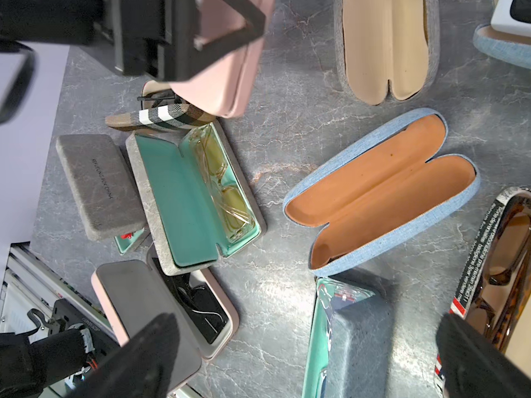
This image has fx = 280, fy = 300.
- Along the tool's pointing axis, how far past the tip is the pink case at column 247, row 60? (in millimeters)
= 141
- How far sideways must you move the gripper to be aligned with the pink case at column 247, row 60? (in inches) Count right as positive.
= -1.6
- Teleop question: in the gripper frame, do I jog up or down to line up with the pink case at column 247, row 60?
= up
